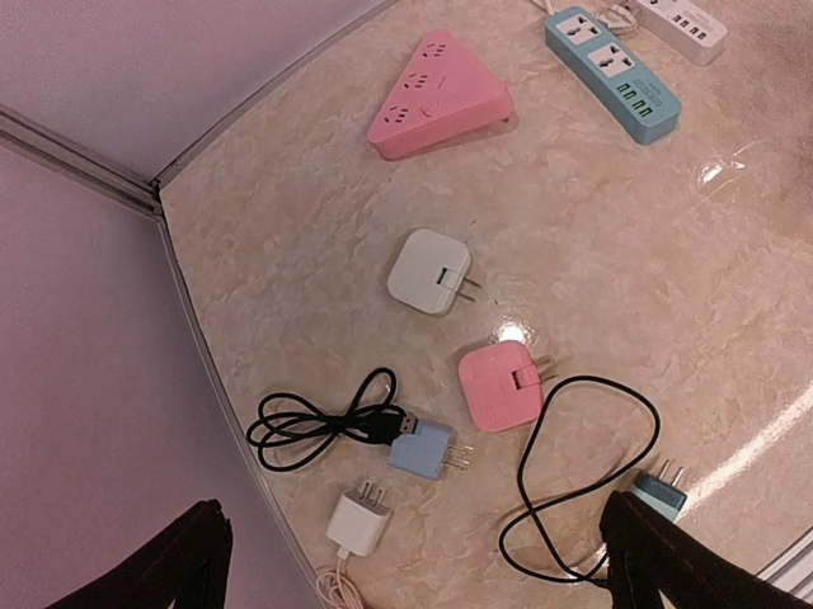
Horizontally, the pink charger seen at (499, 385) falls on this side of the gripper in the photo: right
The gripper backs away from the white charger seen at (430, 270) by moving to the left.
In image terms, the vertical direction the pink charger seen at (499, 385) must move to reach the white charger seen at (430, 270) is up.
